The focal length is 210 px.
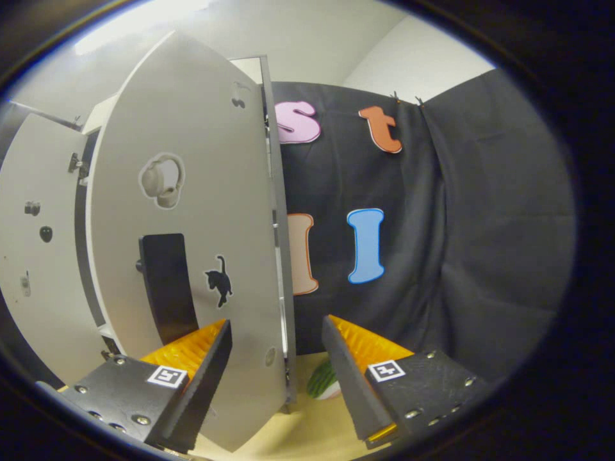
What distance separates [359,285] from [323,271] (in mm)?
160

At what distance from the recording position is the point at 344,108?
0.746m

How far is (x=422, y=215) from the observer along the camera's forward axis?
2.577 feet

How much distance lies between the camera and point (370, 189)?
742 millimetres

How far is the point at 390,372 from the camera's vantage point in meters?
0.064

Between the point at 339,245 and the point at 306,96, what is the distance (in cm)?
72.1

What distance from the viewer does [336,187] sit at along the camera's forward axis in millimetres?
713

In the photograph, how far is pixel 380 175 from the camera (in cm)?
75.4

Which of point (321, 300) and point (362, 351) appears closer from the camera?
point (362, 351)

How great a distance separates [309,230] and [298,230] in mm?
40

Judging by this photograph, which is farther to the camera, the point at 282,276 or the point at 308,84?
the point at 308,84

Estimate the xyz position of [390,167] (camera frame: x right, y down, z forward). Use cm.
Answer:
(35.3, -29.2, 76.7)

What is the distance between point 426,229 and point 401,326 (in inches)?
19.75

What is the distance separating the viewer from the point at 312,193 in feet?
2.274

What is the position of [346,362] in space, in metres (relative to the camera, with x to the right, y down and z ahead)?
(0.025, 0.079, 0.087)

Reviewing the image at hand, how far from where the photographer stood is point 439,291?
804mm

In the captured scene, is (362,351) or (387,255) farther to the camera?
(387,255)
